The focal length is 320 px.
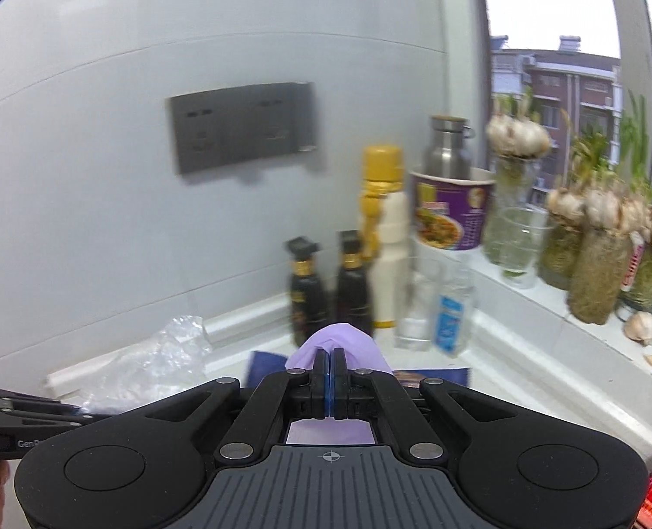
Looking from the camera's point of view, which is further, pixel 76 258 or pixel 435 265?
pixel 435 265

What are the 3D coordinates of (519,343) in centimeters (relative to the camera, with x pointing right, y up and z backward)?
(25.1, -10.0, -35.9)

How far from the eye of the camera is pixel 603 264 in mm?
258

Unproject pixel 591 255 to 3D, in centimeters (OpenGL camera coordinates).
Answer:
(29.4, 1.4, -27.1)

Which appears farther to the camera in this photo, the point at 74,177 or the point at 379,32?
the point at 379,32

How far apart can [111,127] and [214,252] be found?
186 mm

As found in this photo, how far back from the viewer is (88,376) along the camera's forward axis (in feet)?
1.039

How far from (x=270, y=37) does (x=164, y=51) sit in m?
0.118

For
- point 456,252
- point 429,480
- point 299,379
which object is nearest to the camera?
point 429,480

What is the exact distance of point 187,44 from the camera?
0.852 ft

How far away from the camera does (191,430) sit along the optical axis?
0.194ft

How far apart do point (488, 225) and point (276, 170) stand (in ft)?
0.950

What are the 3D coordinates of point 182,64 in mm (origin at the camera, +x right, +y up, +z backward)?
(-150, 210, -267)

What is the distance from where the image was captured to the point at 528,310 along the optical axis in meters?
0.356

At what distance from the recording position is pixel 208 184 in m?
0.327

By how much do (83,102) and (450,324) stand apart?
0.507 m

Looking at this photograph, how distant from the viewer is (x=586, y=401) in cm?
28.1

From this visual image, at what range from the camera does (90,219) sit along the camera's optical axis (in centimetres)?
27.5

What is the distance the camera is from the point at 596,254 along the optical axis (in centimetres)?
26.4

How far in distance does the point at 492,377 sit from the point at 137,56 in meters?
0.570

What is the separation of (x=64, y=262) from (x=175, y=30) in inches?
10.81

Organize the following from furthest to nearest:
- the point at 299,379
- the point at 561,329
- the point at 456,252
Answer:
the point at 456,252
the point at 561,329
the point at 299,379

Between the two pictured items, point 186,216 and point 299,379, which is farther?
point 186,216
